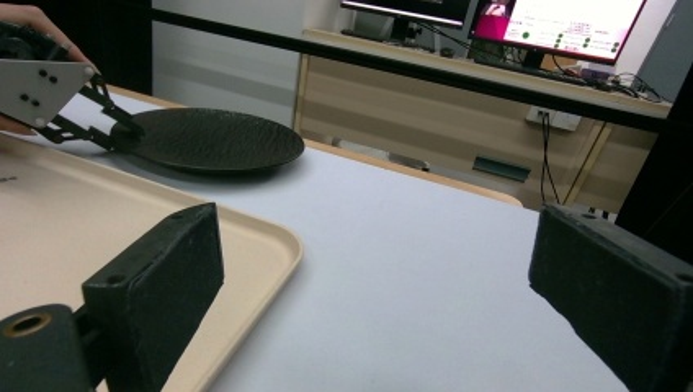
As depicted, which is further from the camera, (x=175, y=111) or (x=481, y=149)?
(x=481, y=149)

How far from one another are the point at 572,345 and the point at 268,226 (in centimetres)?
22.9

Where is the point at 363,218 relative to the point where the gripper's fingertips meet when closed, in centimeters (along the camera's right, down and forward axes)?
(0.8, 1.5, 22.8)

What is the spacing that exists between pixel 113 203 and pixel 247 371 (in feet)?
0.624

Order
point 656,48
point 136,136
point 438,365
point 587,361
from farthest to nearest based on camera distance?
point 656,48 > point 136,136 > point 587,361 > point 438,365

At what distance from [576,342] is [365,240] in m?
0.166

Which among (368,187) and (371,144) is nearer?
(368,187)

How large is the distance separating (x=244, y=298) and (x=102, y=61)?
1.448 metres

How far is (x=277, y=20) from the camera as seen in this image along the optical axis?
4.571 feet

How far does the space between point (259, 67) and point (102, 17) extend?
56.0 centimetres

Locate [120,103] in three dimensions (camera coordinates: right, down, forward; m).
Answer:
(-0.332, -0.135, 0.518)

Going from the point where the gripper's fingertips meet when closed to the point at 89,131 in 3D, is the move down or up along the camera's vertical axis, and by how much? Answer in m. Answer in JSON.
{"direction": "up", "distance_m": 0.071}

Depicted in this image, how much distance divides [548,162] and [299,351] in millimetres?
1393

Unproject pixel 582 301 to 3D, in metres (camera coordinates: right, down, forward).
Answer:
(0.055, 0.024, 0.081)

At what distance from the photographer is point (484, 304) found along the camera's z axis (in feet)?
0.842

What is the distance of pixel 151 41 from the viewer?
1465 millimetres

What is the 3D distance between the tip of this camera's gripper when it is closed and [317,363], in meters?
0.117

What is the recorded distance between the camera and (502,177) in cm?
140.3

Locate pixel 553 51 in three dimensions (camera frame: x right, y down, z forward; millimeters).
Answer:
(858, -597, 1459)

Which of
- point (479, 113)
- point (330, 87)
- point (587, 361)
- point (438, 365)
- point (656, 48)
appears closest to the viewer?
point (438, 365)

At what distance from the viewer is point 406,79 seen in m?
1.372

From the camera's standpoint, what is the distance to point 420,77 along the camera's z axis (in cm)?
105.5

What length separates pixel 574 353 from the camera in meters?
0.228

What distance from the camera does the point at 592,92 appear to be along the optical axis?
112.4 centimetres

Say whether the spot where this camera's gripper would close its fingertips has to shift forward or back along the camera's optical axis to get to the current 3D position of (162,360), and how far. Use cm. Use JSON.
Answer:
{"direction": "back", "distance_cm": 4.6}

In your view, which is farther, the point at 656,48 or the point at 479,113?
the point at 656,48

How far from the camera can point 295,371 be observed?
18.3 cm
